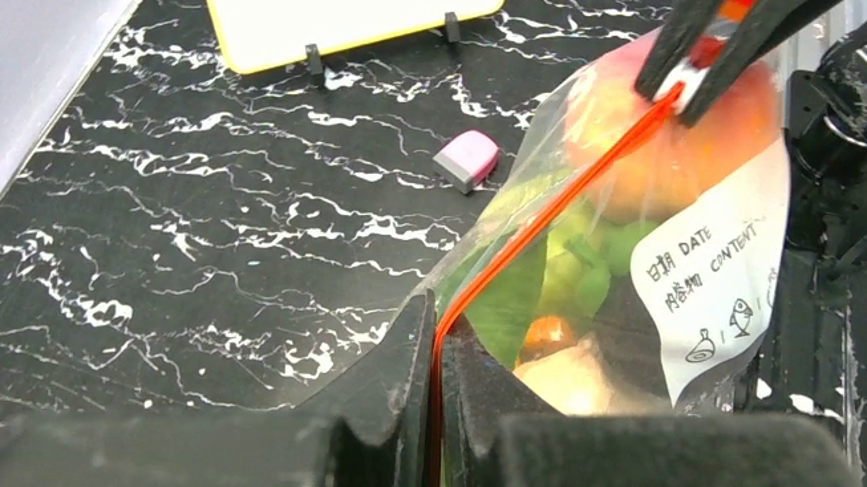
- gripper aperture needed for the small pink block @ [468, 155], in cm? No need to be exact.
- ~6 cm
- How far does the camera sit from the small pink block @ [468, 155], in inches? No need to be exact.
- ~21 in
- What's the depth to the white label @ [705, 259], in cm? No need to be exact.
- ~18 cm
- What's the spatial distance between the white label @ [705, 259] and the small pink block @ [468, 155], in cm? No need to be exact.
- ~36 cm
